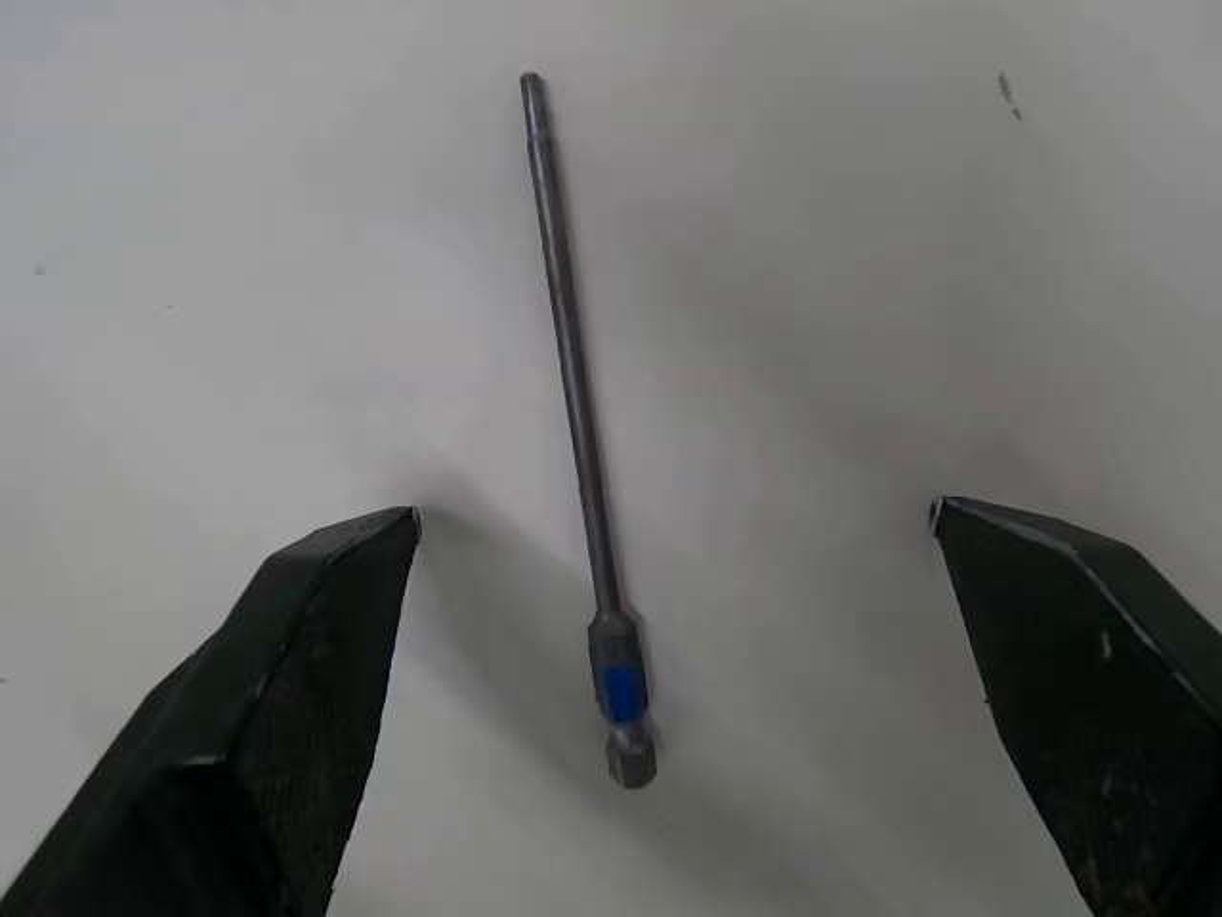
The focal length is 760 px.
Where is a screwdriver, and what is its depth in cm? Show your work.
Position in the image: (617, 663)
Edge pixels: (533, 72), (635, 787)
Size in pixels = sqrt((635 - 533)^2 + (787 - 72)^2) = 722 px
Real size: about 9.7 cm
Depth = focal length * real size / size in pixels = 760 * 9.7 / 722 = 10.2 cm
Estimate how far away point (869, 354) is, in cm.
10.1
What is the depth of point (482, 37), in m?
0.10
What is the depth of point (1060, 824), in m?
0.07
